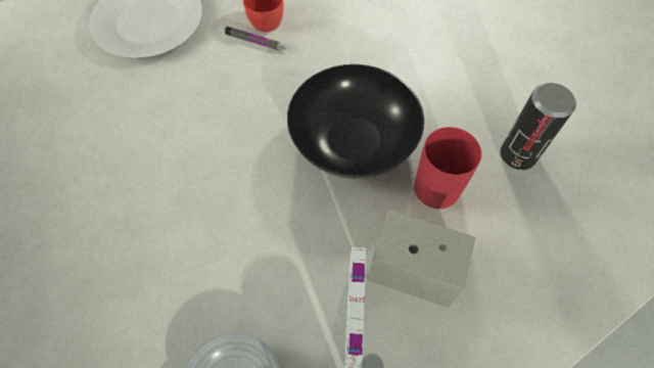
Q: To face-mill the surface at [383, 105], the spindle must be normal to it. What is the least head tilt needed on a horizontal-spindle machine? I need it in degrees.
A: 50
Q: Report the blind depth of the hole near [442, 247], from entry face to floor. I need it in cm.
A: 0.4
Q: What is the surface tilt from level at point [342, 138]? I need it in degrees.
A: 0
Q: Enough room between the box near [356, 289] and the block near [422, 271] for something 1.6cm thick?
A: no
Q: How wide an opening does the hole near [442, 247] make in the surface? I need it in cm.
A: 0.9
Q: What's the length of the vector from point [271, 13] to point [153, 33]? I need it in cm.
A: 20.5
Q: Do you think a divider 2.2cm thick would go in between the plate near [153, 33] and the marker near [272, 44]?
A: yes
